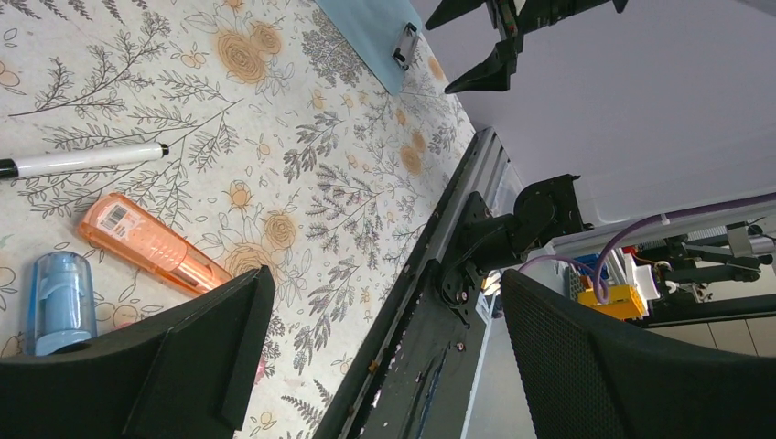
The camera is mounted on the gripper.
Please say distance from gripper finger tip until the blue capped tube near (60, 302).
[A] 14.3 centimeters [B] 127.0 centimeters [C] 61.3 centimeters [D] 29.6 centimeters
A

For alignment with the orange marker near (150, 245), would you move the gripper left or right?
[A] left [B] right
A

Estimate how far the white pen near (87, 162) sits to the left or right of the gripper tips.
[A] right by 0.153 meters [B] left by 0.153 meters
B

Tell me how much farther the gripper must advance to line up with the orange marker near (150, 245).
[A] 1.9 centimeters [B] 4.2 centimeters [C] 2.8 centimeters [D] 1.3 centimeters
B

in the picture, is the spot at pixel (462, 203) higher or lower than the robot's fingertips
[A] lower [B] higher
B

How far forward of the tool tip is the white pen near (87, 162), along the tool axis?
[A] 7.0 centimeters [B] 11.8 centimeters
A

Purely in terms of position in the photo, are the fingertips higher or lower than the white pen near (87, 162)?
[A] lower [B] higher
A

